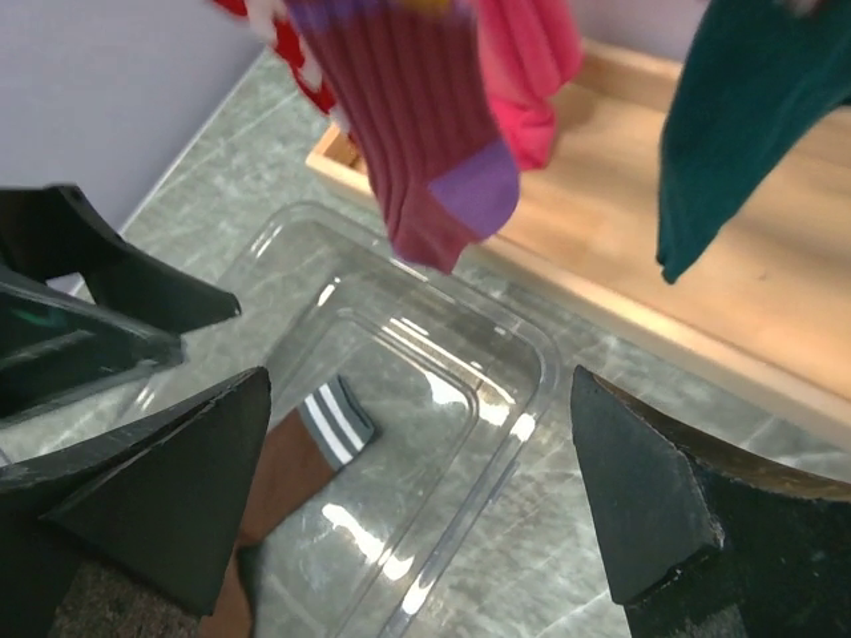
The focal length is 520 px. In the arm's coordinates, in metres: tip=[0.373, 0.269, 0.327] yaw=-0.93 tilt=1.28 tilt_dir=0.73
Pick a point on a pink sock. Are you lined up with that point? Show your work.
Pink sock: pixel (400, 67)
Going straight down, the gripper lands at: (540, 481)
Offset right in the image ≈ -0.011 m
Offset up in the image ≈ 0.129 m
Image right, in the arm's axes = (cos(yaw), sin(yaw)) = (cos(-0.93), sin(-0.93)) = (0.598, -0.802)
Image up, in the arm's axes = (-sin(yaw), cos(yaw)) = (0.802, 0.598)
Move = offset right × image right + offset up × image up = -0.011 × (0.598, -0.802) + 0.129 × (0.802, 0.598) = (0.097, 0.086) m
New position = tip + move = (0.373, 0.269) + (0.097, 0.086) = (0.470, 0.355) m
Distance to move = √(0.097² + 0.086²) = 0.130 m
Lined up (within 0.02 m)? 0.130 ≥ 0.02, so no
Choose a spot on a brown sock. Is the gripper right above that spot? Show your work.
Brown sock: pixel (321, 437)
Going straight down, the gripper lands at: (540, 481)
Offset right in the image ≈ -0.198 m
Offset up in the image ≈ 0.041 m
Image right, in the arm's axes = (cos(yaw), sin(yaw)) = (cos(-0.93), sin(-0.93)) = (0.598, -0.802)
Image up, in the arm's axes = (-sin(yaw), cos(yaw)) = (0.802, 0.598)
Move = offset right × image right + offset up × image up = -0.198 × (0.598, -0.802) + 0.041 × (0.802, 0.598) = (-0.086, 0.183) m
New position = tip + move = (0.373, 0.269) + (-0.086, 0.183) = (0.287, 0.452) m
Distance to move = √((-0.086)² + 0.183²) = 0.202 m
Lined up (within 0.02 m)? 0.202 ≥ 0.02, so no
